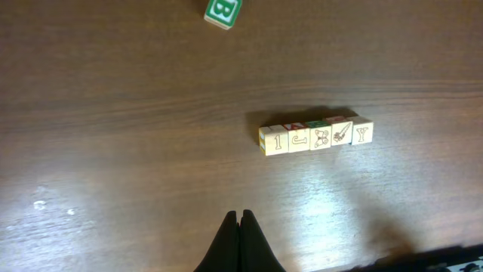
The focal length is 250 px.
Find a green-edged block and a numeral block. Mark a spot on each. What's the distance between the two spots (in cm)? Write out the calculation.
Green-edged block: at (314, 124), depth ≈ 32.4 cm
Numeral block: at (363, 128), depth ≈ 32.2 cm
Difference across the image ≈ 6.5 cm
Depth difference = 32.4 − 32.2 = 0.2 cm
Straight-line distance = √(difference across the image² + depth difference²) = √(6.5² + 0.2²) = 6.5 cm
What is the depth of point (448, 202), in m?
0.44
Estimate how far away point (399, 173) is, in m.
0.40
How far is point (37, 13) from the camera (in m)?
0.24
